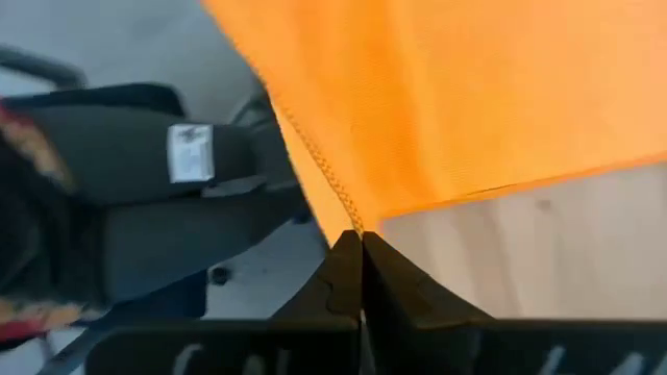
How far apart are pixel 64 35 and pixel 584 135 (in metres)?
1.422

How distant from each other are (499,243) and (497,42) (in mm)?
131

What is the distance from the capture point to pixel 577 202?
21.5 cm

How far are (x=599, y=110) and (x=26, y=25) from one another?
1559mm

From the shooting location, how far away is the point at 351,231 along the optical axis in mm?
103

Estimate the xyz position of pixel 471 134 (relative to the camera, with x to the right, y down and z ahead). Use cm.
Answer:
(9.0, -3.5, 22.2)

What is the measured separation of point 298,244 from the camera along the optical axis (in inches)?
39.18

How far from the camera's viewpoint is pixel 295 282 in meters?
1.019

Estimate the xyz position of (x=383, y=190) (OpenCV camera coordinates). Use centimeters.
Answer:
(3.5, 0.2, 24.1)

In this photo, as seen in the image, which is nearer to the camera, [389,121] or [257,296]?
[389,121]

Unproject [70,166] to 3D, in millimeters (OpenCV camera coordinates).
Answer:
(-423, -35, 541)

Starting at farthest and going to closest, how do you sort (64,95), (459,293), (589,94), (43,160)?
(64,95) > (43,160) > (459,293) > (589,94)

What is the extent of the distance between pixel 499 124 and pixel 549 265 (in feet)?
0.327

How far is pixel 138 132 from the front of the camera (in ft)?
1.865

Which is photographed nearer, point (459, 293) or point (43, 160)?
point (459, 293)

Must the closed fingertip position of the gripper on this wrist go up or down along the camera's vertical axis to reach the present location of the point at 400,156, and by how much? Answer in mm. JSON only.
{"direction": "up", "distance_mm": 40}

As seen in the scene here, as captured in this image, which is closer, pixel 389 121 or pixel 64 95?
pixel 389 121

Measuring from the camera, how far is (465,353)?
0.140 feet

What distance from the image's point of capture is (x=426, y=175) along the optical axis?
0.767ft

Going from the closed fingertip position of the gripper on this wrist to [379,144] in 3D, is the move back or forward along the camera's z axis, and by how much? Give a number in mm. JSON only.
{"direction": "forward", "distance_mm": 127}

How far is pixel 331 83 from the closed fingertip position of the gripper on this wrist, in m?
0.148

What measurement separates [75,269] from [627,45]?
728 millimetres

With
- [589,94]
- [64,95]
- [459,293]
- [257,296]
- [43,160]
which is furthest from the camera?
[257,296]

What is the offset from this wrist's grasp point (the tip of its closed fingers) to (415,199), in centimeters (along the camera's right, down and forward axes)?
(4.6, -1.0, 12.9)

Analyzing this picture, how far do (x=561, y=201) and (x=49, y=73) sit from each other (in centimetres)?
87.7

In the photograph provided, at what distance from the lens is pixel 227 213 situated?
630 millimetres

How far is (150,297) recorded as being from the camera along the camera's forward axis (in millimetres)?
634
